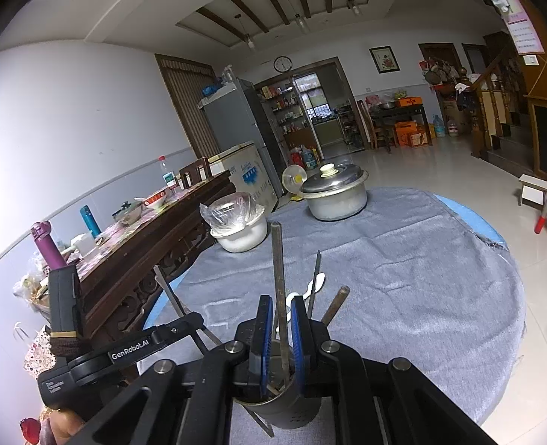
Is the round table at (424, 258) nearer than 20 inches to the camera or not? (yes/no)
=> Yes
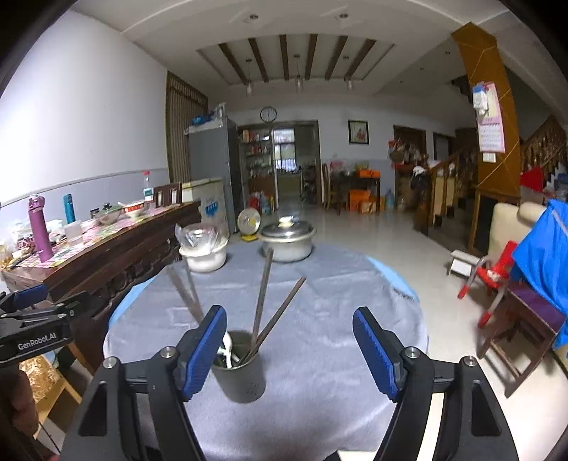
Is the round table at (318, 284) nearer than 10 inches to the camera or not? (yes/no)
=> No
